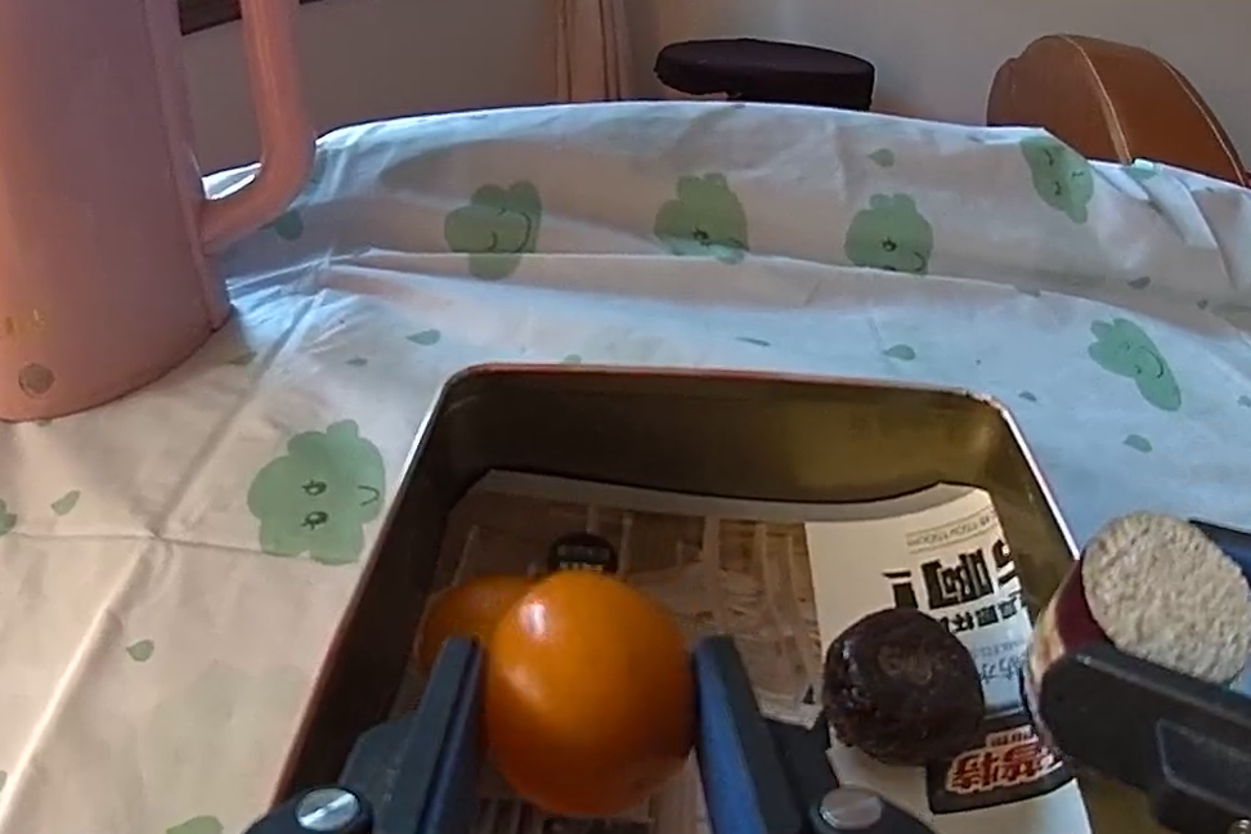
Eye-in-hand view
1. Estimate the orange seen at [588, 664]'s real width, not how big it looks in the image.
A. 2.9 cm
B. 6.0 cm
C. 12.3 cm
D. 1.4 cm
A
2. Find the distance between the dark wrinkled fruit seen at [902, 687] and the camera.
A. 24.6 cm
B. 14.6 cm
B
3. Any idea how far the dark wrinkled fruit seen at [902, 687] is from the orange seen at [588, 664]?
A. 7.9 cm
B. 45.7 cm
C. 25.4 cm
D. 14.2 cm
A
